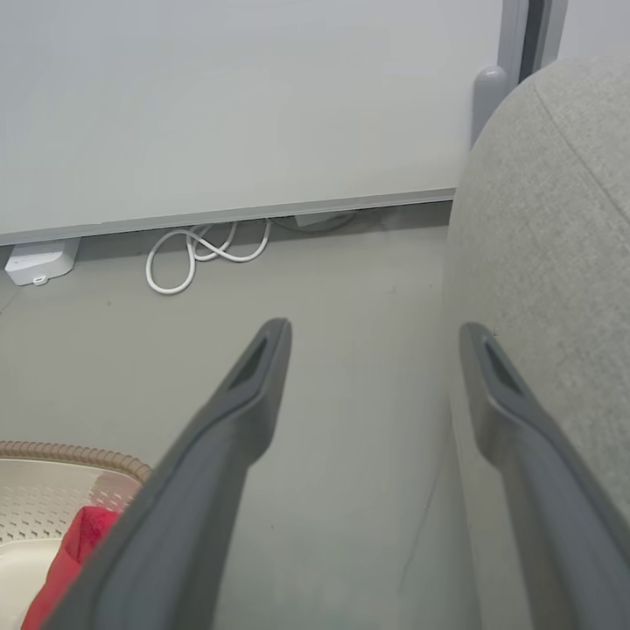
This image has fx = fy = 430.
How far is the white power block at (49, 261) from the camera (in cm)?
65.7
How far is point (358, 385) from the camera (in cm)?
51.2
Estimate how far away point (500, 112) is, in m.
0.27
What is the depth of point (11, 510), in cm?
35.6
